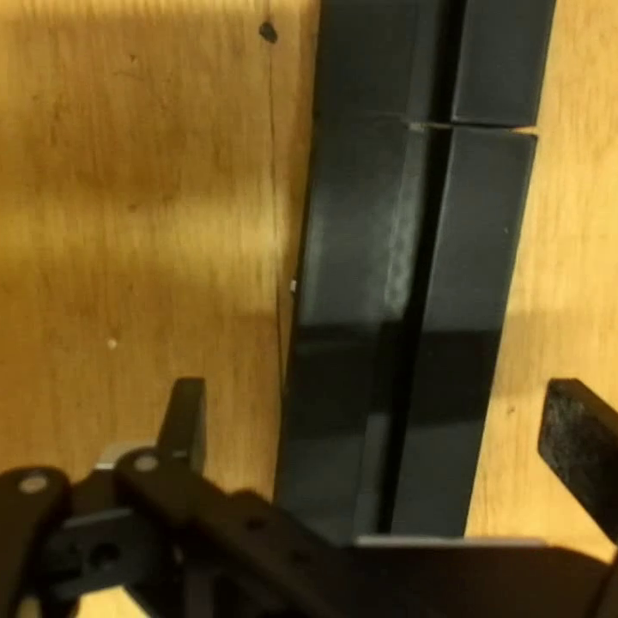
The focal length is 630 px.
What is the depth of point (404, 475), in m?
0.211
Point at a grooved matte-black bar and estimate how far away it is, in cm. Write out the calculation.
Pixel: (485, 187)
Edges: (421, 326), (499, 341)
Span in pixels = √((499 − 421)² + (341 − 326)²) = 79 px
Actual span ≈ 2.6 cm
Distance = focal length × actual span ÷ span in pixels = 630 × 2.6 ÷ 79 = 20.7 cm
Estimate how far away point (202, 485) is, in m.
0.103
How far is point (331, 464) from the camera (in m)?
0.208
